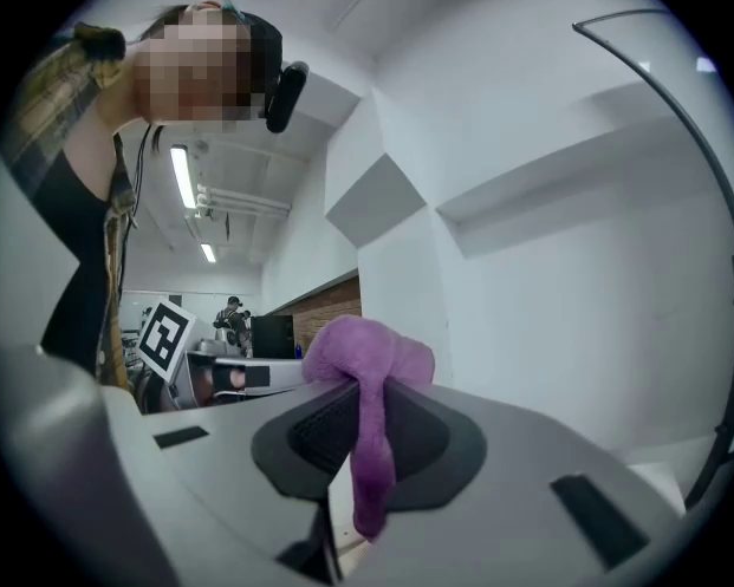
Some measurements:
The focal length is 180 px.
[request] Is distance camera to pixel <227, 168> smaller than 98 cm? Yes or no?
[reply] No.
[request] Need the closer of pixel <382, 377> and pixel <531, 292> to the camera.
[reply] Pixel <382, 377>.
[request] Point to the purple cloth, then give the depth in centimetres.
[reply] <368, 358>, 10.3 cm
